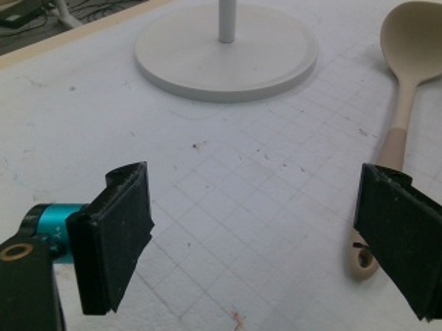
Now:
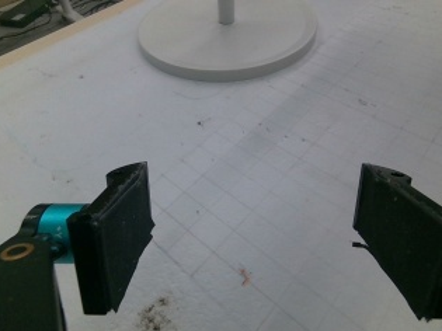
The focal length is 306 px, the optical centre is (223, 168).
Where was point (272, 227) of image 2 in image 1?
[269, 266]
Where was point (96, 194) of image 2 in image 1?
hidden
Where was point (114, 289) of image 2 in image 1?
on the gripper
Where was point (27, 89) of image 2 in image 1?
[13, 98]
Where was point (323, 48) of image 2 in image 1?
[323, 73]
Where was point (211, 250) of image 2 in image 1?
[202, 289]
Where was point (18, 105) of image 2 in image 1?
[3, 116]
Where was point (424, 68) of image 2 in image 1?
[424, 100]
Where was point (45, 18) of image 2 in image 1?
[41, 21]
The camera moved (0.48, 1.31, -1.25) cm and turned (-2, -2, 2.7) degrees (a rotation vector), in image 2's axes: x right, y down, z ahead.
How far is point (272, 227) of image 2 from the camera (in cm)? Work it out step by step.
In image 1: (269, 266)
Lens distortion: small
Corrected for the turn = (269, 266) rotated by (2, 2, -2.7) degrees = (284, 252)
Parallax in y = 252 - 227 = 25 px
Pixels from centre = 252 - 168 = 84 px
Depth = (focal length * move down - pixels from centre * move ahead) / parallax = (306 * 1.31 - 84 * (-1.25)) / 25 = (400.86 - (-105)) / 25 = 505.86 / 25 = 20.2 cm
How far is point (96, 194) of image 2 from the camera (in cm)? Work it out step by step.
In image 1: hidden, so can't triangulate
Estimated depth: about 22.7 cm
